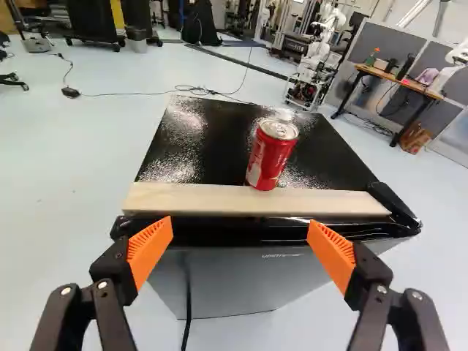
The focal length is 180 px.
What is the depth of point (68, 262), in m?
0.836
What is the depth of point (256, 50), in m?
5.394
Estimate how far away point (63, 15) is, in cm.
349.2
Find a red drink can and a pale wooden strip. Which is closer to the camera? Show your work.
Red drink can: pixel (272, 154), depth ≈ 23.6 cm
Pale wooden strip: pixel (241, 200), depth ≈ 27.2 cm
Comparison: 23.6 < 27.2
Closer to the camera: red drink can
